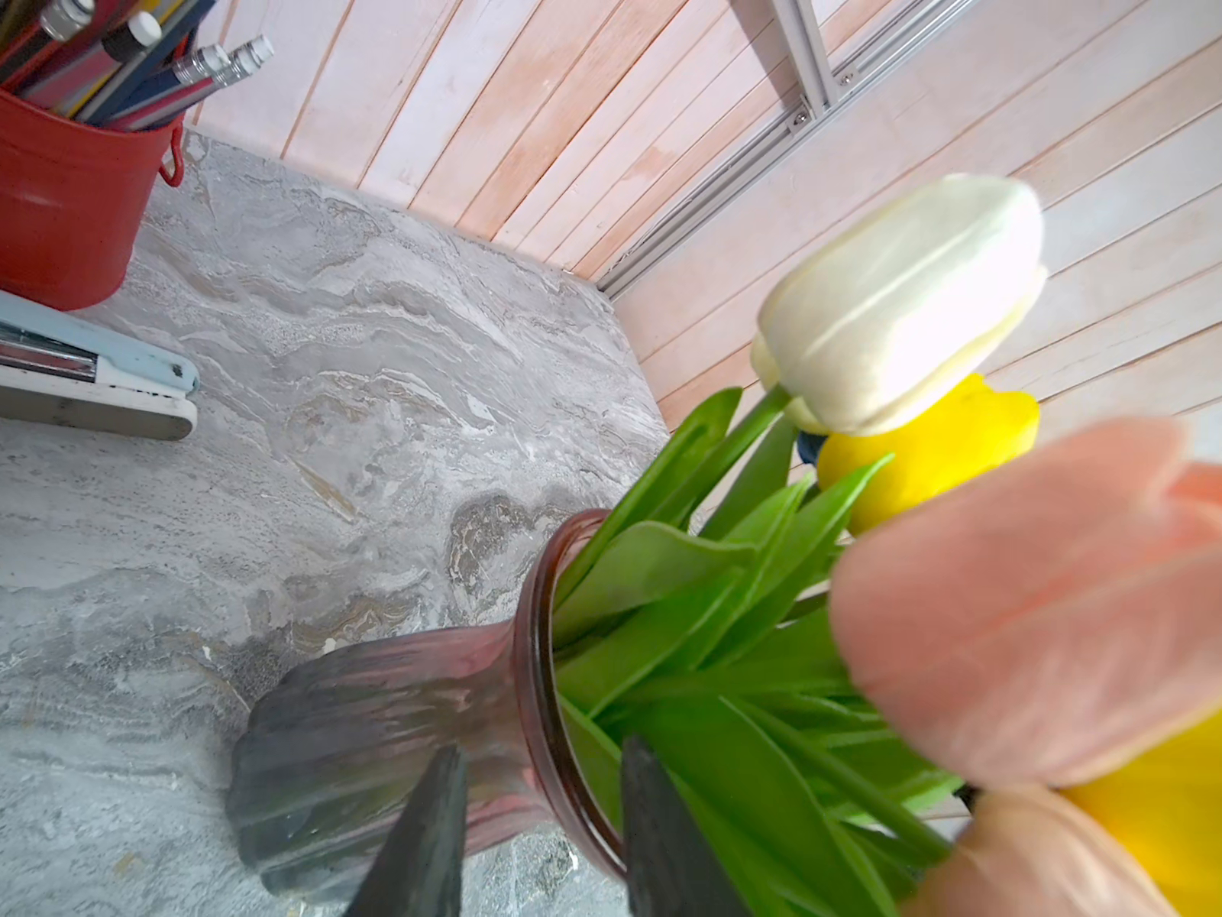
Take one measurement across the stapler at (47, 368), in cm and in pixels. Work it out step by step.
Physical size ≈ 4.9 cm
Edges: (34, 421), (61, 312)
Size in the image = √((61 - 34)² + (421 - 312)²) = 112 px
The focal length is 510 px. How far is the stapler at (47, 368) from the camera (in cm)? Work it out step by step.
Depth = focal length × physical size / size in the image = 510 × 4.9 / 112 = 22.3 cm
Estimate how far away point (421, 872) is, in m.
0.065
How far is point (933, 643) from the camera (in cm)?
5.9
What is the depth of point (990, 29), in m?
0.577
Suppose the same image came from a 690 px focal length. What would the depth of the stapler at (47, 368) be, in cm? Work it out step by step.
Depth = focal length × physical size / size in the image = 690 × 4.9 / 112 = 30.2 cm
